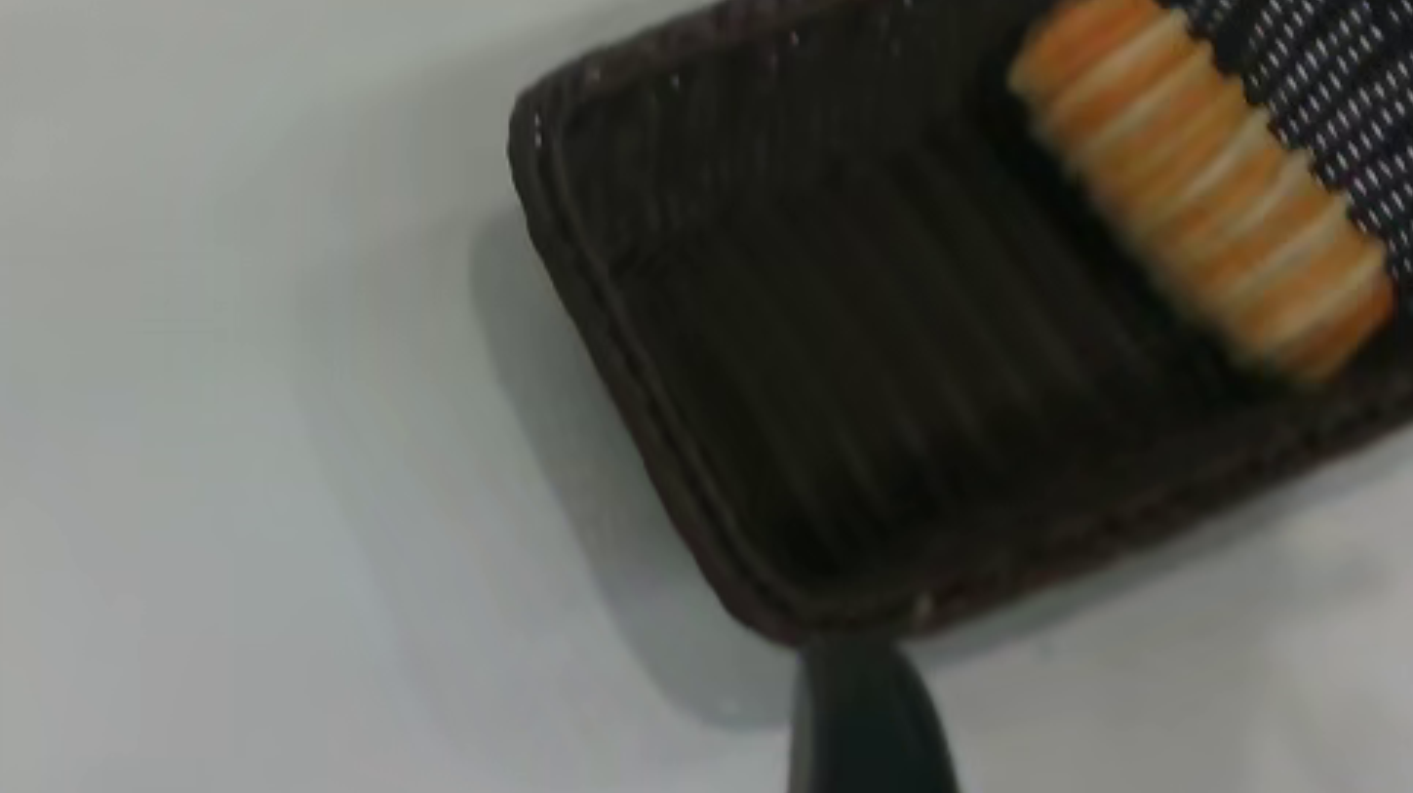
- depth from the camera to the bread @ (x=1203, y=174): 0.57 m
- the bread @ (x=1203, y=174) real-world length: 0.15 m
